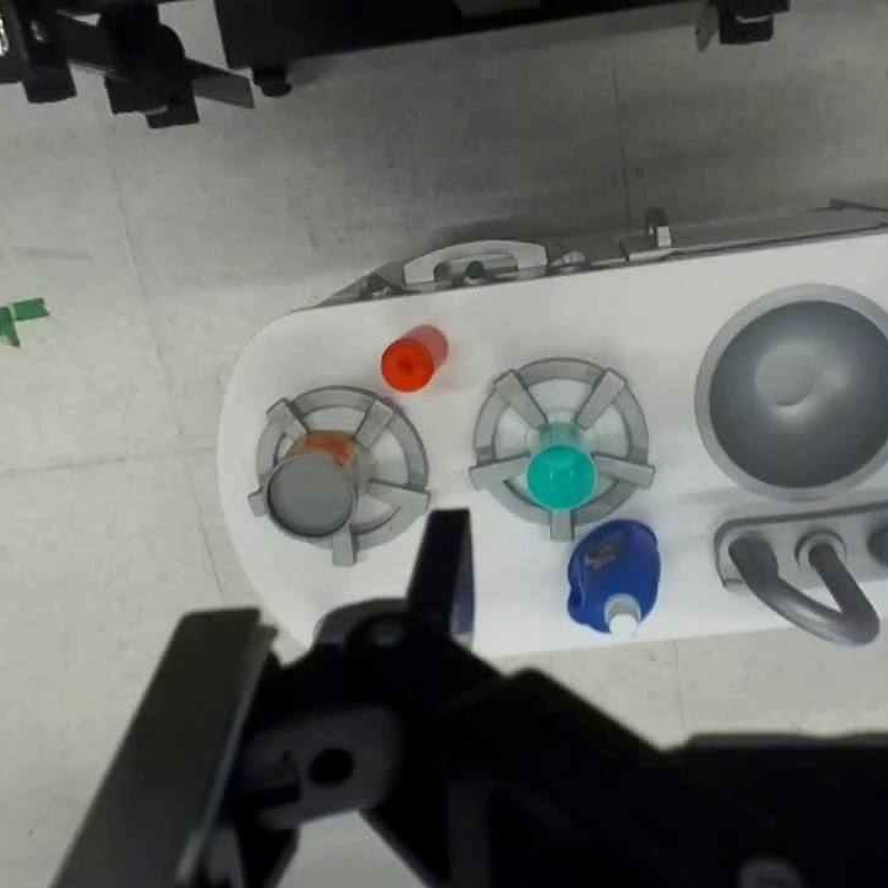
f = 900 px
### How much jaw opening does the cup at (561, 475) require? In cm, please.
To grasp the cup at (561, 475), the gripper must open about 4.8 centimeters.

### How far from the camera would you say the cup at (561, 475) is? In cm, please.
The camera is separated from the cup at (561, 475) by 65.0 centimeters.

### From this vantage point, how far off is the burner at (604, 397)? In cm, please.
Looking through the camera, the burner at (604, 397) is about 65.9 centimeters away.

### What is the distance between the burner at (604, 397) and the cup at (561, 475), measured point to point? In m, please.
The distance of the burner at (604, 397) from the cup at (561, 475) is about 0.065 meters.

